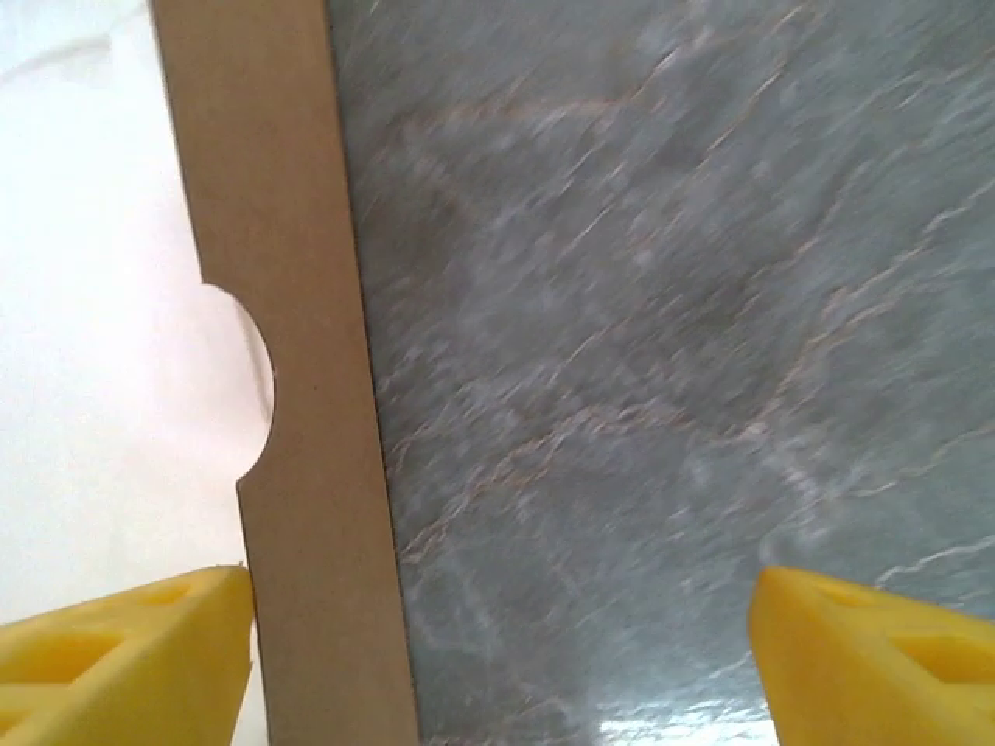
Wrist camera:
* **alignment offset from the gripper axis to the napkin box located at (296, 389):** 4.1 cm left; 1.6 cm up
* **approach-axis distance from the jaw tips to the napkin box located at (296, 389):** 3.8 cm
